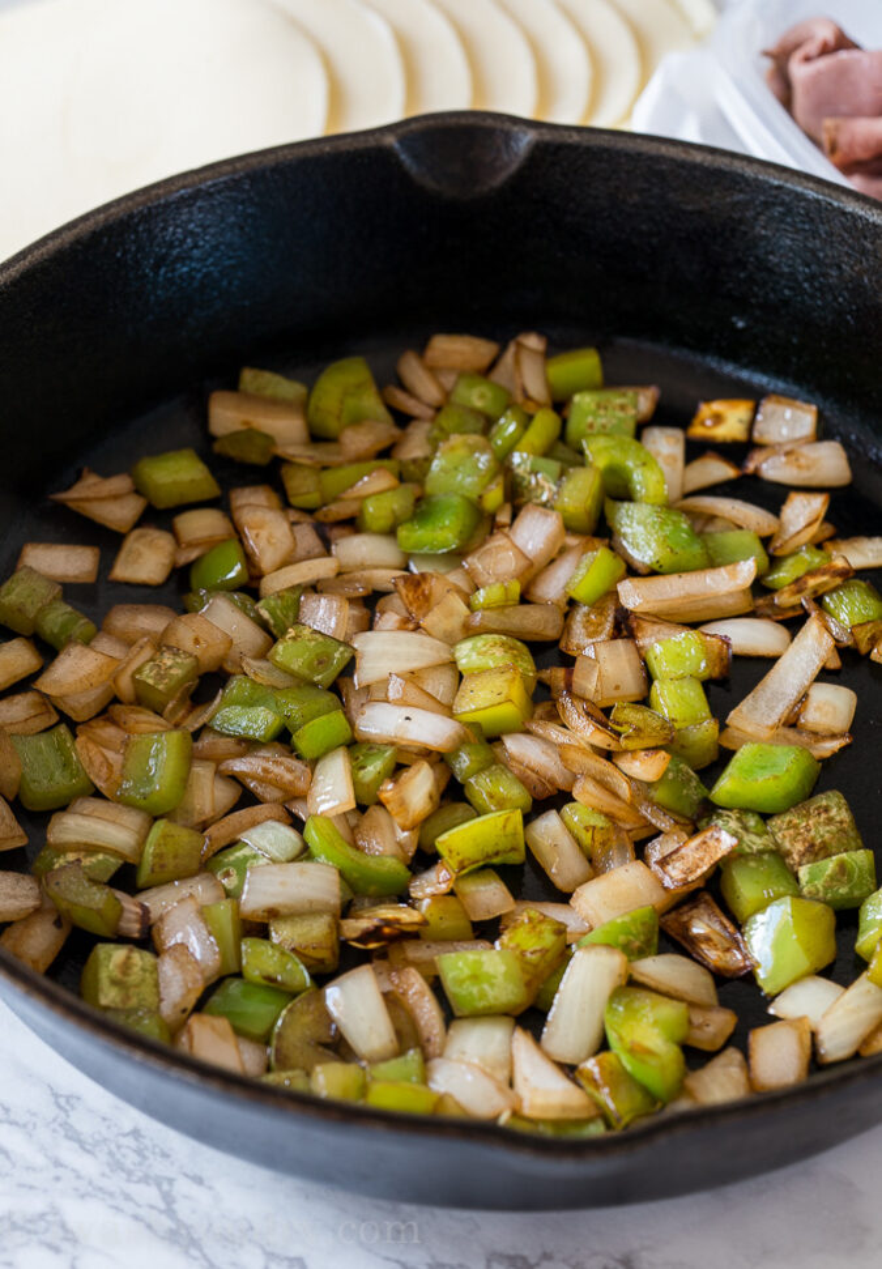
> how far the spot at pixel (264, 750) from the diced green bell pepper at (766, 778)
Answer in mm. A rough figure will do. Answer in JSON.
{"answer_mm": 110}
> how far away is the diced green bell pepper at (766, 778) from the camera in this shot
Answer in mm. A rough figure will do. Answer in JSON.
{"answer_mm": 444}
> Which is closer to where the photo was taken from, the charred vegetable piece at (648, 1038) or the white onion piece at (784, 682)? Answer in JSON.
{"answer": "charred vegetable piece"}
